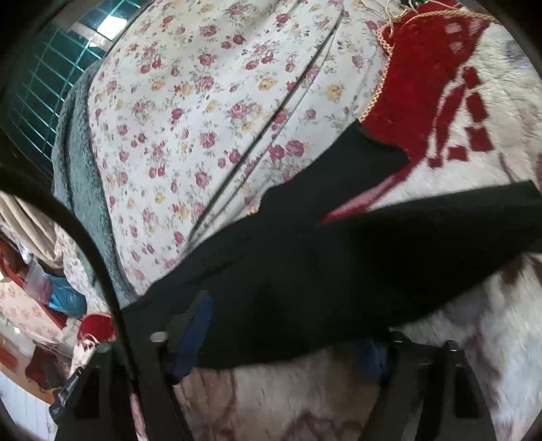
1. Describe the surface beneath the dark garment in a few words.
Pale fabric with a floral print
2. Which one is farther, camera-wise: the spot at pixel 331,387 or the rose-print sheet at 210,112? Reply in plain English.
When the spot at pixel 331,387 and the rose-print sheet at 210,112 are compared by camera distance, the farther is the rose-print sheet at 210,112.
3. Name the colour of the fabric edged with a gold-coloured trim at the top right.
The fabric with the gold-coloured trim is red.
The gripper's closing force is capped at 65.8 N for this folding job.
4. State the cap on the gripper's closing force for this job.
The closing force is capped at 65.8 N.
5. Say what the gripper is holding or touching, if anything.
The gripper's jaws are at a piece of dark cloth, though it's not clear whether they are gripping it.
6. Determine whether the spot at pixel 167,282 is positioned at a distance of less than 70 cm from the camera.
Yes.
